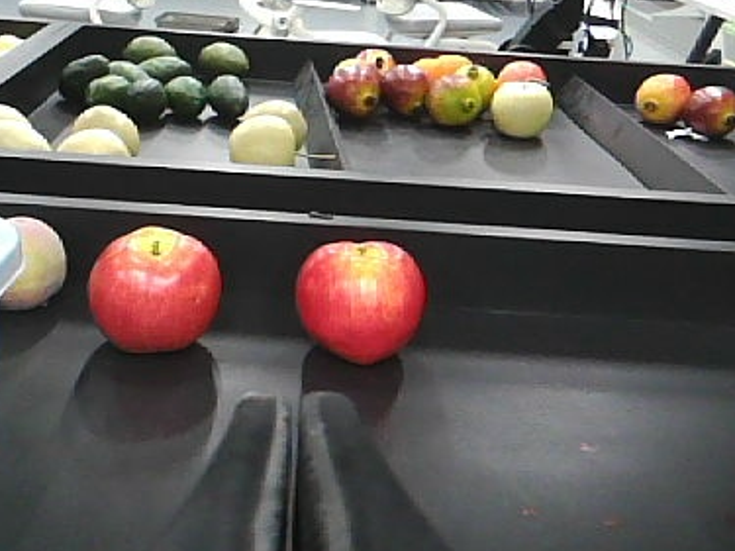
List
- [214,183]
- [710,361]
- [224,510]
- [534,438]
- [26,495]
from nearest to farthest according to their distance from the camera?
[224,510]
[26,495]
[534,438]
[710,361]
[214,183]

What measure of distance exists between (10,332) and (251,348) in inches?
7.33

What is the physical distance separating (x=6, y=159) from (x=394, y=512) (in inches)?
34.72

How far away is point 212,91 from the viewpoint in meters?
1.325

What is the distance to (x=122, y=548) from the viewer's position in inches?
20.79

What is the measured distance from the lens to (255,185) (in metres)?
0.918

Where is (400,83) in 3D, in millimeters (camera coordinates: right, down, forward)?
(48, -280, 1406)

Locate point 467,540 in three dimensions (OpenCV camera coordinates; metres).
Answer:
(0.055, 0.149, 0.564)

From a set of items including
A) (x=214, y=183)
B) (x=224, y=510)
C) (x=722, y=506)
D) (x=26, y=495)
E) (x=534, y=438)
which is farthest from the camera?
(x=214, y=183)

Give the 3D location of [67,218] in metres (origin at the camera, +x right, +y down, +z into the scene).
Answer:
(-0.253, -0.047, 0.802)

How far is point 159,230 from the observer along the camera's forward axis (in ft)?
2.399

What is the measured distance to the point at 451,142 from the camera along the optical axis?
1334 millimetres

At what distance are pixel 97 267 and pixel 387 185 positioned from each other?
320mm

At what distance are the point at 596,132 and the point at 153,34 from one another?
0.712 metres

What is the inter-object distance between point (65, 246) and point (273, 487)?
0.759 m

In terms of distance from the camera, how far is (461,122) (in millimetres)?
1388

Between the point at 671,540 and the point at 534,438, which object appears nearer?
the point at 671,540

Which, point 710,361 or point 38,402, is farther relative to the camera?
point 710,361

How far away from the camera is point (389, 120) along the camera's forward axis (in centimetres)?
141.8

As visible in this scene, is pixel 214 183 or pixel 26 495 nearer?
pixel 26 495

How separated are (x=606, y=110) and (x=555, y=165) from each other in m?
0.187

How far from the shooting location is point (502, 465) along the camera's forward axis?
2.093ft

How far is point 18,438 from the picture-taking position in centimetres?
61.2
